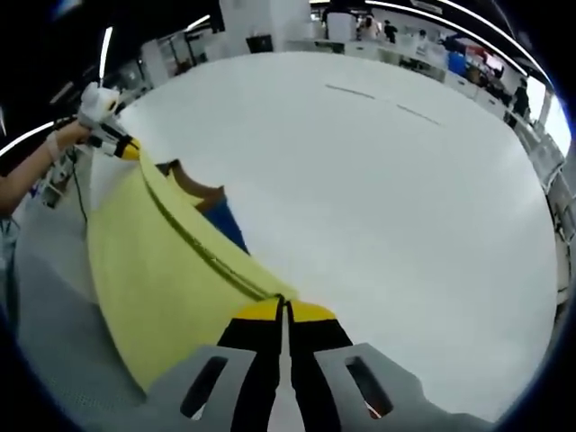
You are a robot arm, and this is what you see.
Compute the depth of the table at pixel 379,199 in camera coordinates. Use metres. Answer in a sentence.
The depth at the table at pixel 379,199 is 0.176 metres.
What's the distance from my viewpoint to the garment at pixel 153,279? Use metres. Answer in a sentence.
Relative to the camera, the garment at pixel 153,279 sits at a depth of 0.146 metres.
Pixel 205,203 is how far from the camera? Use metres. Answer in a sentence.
Looking through the camera, pixel 205,203 is about 0.196 metres away.
